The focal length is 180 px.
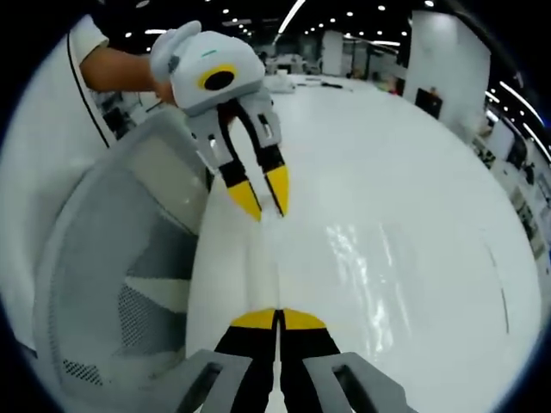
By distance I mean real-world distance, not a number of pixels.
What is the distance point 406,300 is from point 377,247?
0.279ft

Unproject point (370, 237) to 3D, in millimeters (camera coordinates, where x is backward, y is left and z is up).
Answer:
(-226, -130, -26)

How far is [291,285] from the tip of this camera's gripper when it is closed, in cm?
7.0

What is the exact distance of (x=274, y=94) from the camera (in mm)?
671

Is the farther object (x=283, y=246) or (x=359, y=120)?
(x=359, y=120)

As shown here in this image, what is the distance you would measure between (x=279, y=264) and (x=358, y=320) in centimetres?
11.5

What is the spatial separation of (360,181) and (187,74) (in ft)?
0.986

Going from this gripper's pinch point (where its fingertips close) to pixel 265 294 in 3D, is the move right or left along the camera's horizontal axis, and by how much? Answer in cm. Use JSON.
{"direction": "left", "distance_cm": 2.3}

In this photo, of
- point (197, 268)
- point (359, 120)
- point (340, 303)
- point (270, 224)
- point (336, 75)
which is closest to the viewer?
point (340, 303)

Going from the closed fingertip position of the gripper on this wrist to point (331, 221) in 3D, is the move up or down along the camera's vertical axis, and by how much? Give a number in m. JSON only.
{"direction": "up", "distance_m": 0.052}

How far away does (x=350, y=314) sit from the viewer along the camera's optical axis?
169 millimetres

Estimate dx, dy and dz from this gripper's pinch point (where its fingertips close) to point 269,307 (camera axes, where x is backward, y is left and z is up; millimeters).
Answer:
(-52, 19, -40)

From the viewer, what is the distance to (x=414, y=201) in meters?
0.265

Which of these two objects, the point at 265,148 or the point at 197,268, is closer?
the point at 265,148

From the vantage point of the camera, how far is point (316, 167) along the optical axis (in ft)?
1.053

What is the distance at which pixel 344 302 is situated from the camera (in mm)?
178

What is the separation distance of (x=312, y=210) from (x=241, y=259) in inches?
4.75

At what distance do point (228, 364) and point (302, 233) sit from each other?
197mm

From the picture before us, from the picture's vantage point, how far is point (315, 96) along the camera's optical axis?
2.125 feet

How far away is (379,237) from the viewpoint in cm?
22.6

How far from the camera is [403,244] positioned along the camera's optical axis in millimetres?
216

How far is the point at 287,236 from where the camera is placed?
0.234m

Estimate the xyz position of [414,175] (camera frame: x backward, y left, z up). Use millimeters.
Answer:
(-312, -307, 96)

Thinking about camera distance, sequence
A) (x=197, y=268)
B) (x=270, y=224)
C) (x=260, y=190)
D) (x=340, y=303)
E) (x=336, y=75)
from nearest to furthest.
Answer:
(x=340, y=303), (x=197, y=268), (x=270, y=224), (x=260, y=190), (x=336, y=75)

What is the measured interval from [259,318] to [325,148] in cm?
36.2

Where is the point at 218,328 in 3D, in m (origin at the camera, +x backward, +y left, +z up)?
(-0.165, 0.063, -0.119)

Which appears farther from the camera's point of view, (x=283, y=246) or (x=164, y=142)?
(x=164, y=142)
